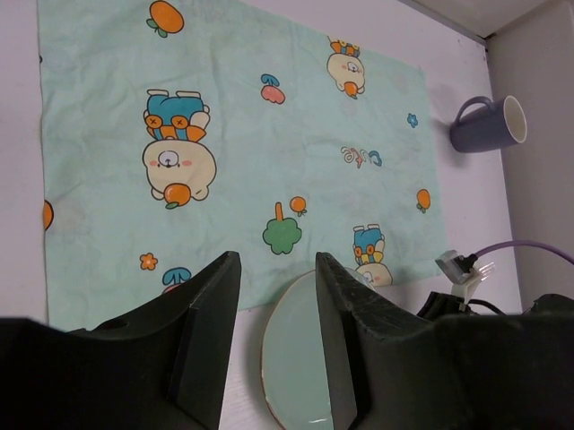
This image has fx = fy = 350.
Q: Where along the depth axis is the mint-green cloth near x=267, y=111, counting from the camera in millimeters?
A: 414
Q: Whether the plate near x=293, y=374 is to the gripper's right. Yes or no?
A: yes
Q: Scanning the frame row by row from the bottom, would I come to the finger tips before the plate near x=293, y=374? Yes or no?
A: no
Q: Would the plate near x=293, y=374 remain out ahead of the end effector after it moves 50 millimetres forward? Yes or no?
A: no
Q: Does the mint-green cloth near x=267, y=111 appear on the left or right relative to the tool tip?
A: left
